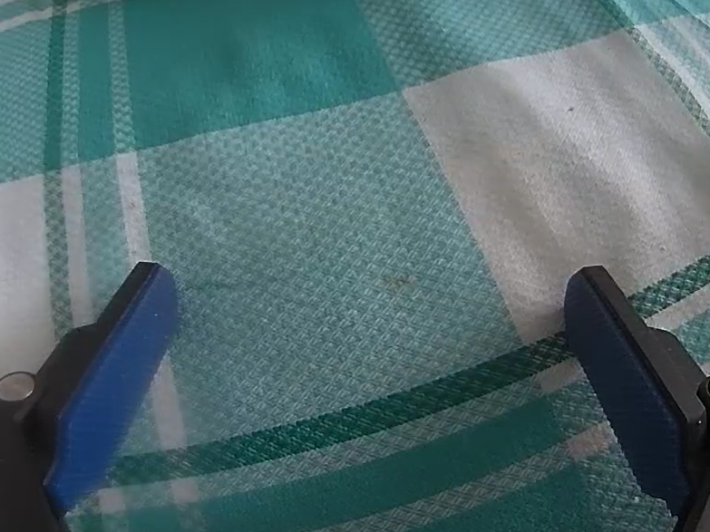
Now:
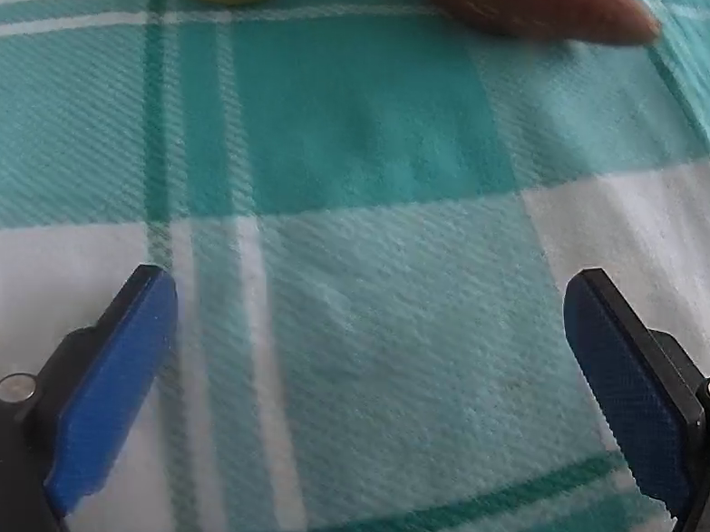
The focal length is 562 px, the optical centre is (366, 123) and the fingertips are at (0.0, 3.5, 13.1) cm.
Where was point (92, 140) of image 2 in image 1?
[4, 118]
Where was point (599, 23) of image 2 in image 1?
out of view
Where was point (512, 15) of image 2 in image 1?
out of view
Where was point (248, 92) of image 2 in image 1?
[134, 52]
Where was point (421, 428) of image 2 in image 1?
[298, 334]
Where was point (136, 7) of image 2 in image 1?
[44, 5]
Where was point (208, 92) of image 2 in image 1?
[100, 59]
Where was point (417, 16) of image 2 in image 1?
out of view
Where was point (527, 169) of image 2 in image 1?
[407, 69]
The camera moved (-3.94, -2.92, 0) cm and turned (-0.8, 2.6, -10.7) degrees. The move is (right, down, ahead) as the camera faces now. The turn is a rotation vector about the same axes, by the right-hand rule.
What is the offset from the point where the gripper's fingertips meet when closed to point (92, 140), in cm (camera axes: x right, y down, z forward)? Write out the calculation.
Same point in image 1: (4, 118)
Lens distortion: too large to triangulate
Depth by eye ≈ 14.0 cm
Right of the camera ≈ -7.5 cm
Down from the camera ≈ 0.5 cm
Offset = (right, down, depth) − fingertips = (-7.5, 0.5, 14.0) − (0.0, 3.5, 13.1) = (-7.5, -3.0, 0.9) cm
If I closed now, would that point be between the fingertips? no
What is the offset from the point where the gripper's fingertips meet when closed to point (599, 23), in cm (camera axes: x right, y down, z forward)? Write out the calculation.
Same point in image 1: out of view, so can't triangulate
Depth by eye ≈ 16.8 cm
Right of the camera ≈ 7.5 cm
Down from the camera ≈ -3.2 cm
Offset = (right, down, depth) − fingertips = (7.5, -3.2, 16.8) − (0.0, 3.5, 13.1) = (7.5, -6.7, 3.7) cm
If I closed now, would that point be between the fingertips? no
